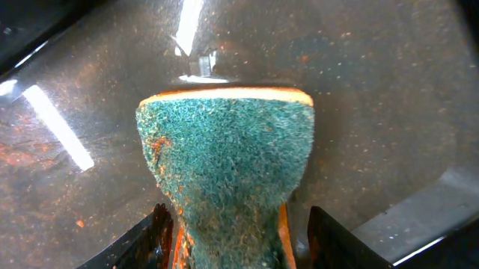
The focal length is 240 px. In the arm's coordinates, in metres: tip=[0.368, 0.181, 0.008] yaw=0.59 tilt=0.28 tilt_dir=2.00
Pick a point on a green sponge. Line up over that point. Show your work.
Green sponge: at (224, 164)
Going straight down, the gripper lands at: (237, 221)
Error right in the image ≈ -0.005 m
Error up in the image ≈ 0.026 m
Image right, in the arm's axes = (cos(yaw), sin(yaw)) = (cos(0.59), sin(0.59)) = (0.831, 0.556)
Image up, in the arm's axes = (-sin(yaw), cos(yaw)) = (-0.556, 0.831)
Move = error right × image right + error up × image up = -0.005 × (0.831, 0.556) + 0.026 × (-0.556, 0.831) = (-0.019, 0.019) m
Goal = tip + move = (0.368, 0.181) + (-0.019, 0.019) = (0.349, 0.200) m
Distance to move = √((-0.019)² + 0.019²) = 0.027 m
Lined up before moving (within 0.02 m)? 0.027 ≥ 0.02, so no
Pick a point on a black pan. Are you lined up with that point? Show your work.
Black pan: at (389, 89)
Going straight down, the gripper lands at: (237, 221)
Error right in the image ≈ 0.066 m
Error up in the image ≈ 0.052 m
Image right, in the arm's axes = (cos(yaw), sin(yaw)) = (cos(0.59), sin(0.59)) = (0.831, 0.556)
Image up, in the arm's axes = (-sin(yaw), cos(yaw)) = (-0.556, 0.831)
Move = error right × image right + error up × image up = 0.066 × (0.831, 0.556) + 0.052 × (-0.556, 0.831) = (0.026, 0.080) m
Goal = tip + move = (0.368, 0.181) + (0.026, 0.080) = (0.394, 0.261) m
Distance to move = √(0.026² + 0.080²) = 0.084 m
Lined up (within 0.02 m)? 0.084 ≥ 0.02, so no
